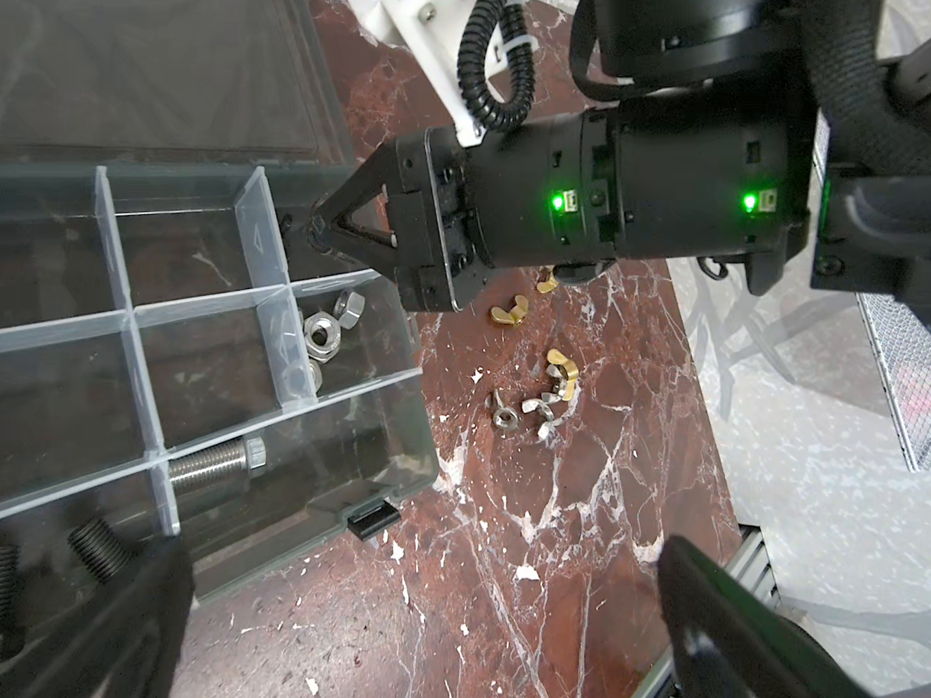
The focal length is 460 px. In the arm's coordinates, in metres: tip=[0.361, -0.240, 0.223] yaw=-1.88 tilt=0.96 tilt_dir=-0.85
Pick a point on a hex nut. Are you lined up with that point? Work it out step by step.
Hex nut: at (347, 308)
Spot straight below the gripper: (198, 505)
Error right in the picture ≈ 0.070 m
Error up in the picture ≈ 0.110 m
Picture right, in the arm's axes = (cos(yaw), sin(yaw)) = (cos(-1.88), sin(-1.88)) = (-0.304, -0.953)
Picture up, in the arm's axes = (-sin(yaw), cos(yaw)) = (0.953, -0.304)
Move = error right * picture right + error up * picture up = 0.070 * (-0.304, -0.953) + 0.110 * (0.953, -0.304) = (0.084, -0.100) m
Target = tip + move = (0.361, -0.240) + (0.084, -0.100) = (0.445, -0.340) m
Distance to move = sqrt(0.084^2 + (-0.100)^2) = 0.131 m
Lined up (within 0.02 m)? 0.131 >= 0.02, so no
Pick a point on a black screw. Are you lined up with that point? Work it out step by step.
Black screw: at (827, 262)
Spot straight below the gripper: (198, 505)
Error right in the picture ≈ 0.097 m
Error up in the picture ≈ 0.067 m
Picture right, in the arm's axes = (cos(yaw), sin(yaw)) = (cos(-1.88), sin(-1.88)) = (-0.304, -0.953)
Picture up, in the arm's axes = (-sin(yaw), cos(yaw)) = (0.953, -0.304)
Move = error right * picture right + error up * picture up = 0.097 * (-0.304, -0.953) + 0.067 * (0.953, -0.304) = (0.034, -0.113) m
Target = tip + move = (0.361, -0.240) + (0.034, -0.113) = (0.395, -0.353) m
Distance to move = sqrt(0.034^2 + (-0.113)^2) = 0.118 m
Lined up (within 0.02 m)? 0.118 >= 0.02, so no
